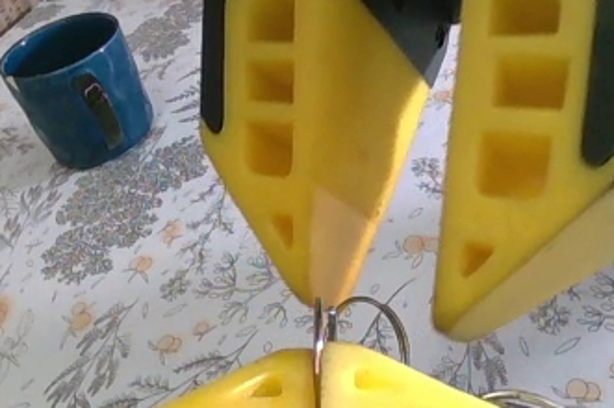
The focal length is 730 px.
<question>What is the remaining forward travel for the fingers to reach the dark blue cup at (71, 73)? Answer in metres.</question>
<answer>0.375 m</answer>
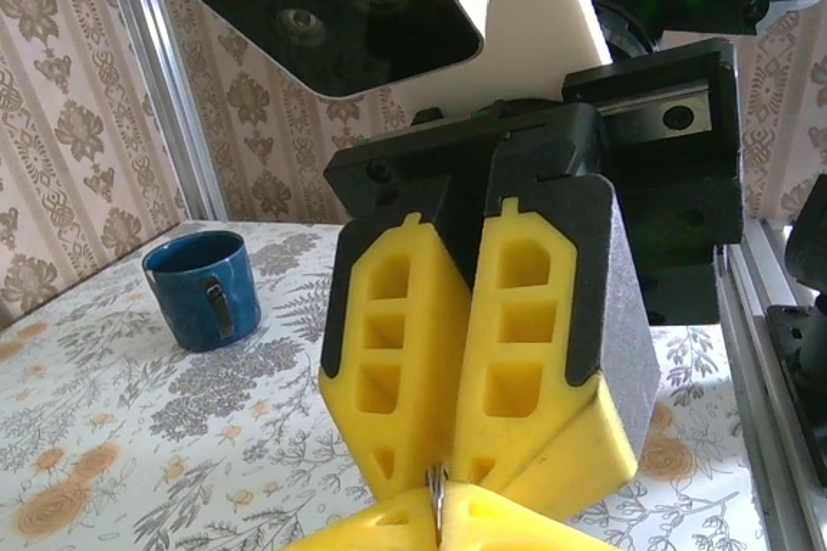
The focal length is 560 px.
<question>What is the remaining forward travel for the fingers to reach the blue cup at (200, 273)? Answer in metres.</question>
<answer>0.362 m</answer>
